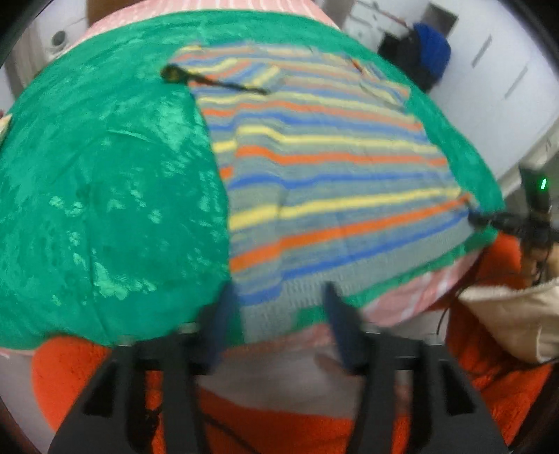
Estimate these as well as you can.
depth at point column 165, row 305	0.125 m
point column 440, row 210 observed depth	0.224 m
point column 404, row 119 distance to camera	0.286 m
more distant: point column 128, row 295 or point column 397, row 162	point column 397, row 162
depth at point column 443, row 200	0.236 m
